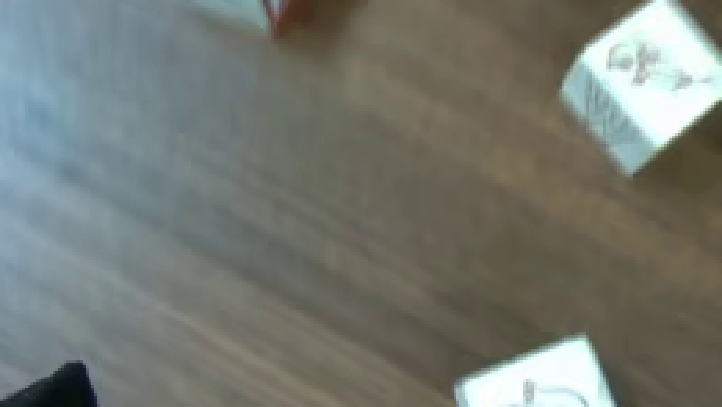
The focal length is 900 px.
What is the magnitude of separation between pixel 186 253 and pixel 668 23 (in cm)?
13.3

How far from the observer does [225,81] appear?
0.247 meters

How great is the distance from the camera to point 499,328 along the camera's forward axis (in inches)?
9.08

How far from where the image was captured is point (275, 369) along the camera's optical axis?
0.756 ft

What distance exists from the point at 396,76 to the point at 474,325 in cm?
7.0

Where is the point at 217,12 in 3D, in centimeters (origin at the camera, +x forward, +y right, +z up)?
(24.9, -3.8, 5.2)

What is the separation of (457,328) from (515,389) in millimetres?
28

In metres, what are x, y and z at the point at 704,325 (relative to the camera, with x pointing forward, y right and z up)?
(0.229, 0.090, -0.033)

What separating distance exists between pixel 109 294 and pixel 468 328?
0.087m

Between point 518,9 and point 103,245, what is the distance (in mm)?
125

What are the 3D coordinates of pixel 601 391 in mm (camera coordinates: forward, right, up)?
(205, 55, -43)

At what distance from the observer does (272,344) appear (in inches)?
9.12

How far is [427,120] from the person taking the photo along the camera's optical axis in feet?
0.798

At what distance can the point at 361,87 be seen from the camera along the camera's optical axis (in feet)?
0.807

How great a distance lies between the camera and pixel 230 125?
24.5cm

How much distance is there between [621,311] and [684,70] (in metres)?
0.065

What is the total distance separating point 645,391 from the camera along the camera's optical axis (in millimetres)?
226

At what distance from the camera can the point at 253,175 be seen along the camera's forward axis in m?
0.241
